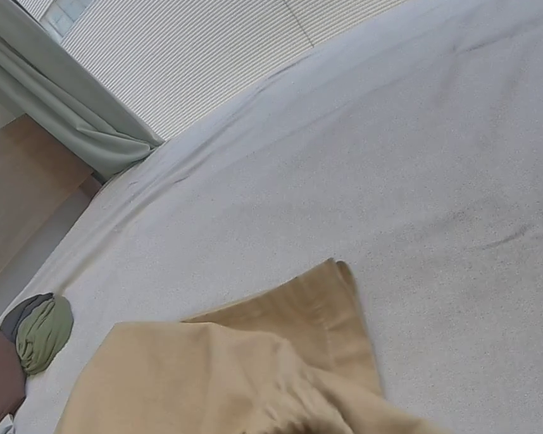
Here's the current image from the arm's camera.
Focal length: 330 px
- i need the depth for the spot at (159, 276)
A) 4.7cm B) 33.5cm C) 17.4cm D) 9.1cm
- B)
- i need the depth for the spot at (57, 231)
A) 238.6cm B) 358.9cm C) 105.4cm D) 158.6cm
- C)
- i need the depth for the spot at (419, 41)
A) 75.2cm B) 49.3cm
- B)
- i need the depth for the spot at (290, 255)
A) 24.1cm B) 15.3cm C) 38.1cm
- A)
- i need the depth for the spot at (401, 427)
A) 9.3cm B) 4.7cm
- A)
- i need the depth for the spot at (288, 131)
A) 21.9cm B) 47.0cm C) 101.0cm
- B)
